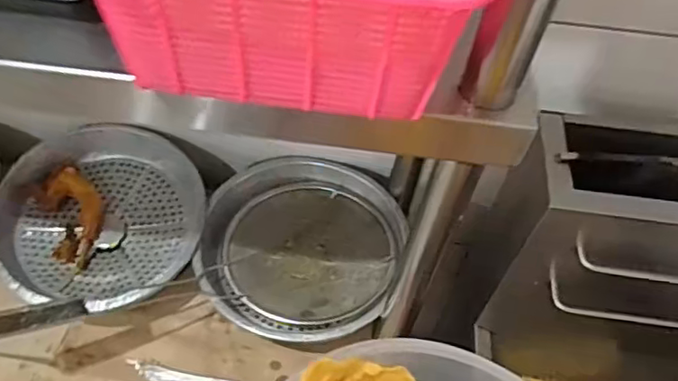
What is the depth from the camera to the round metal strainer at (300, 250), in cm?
75.9
